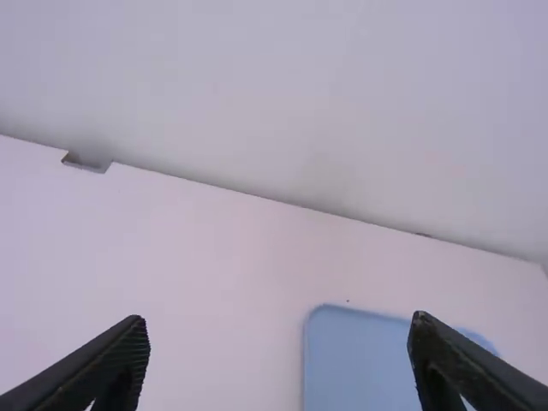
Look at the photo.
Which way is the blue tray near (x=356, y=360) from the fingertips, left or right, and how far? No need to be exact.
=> I'd say 9cm right.
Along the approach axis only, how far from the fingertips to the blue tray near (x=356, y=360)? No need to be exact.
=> Around 21cm forward.
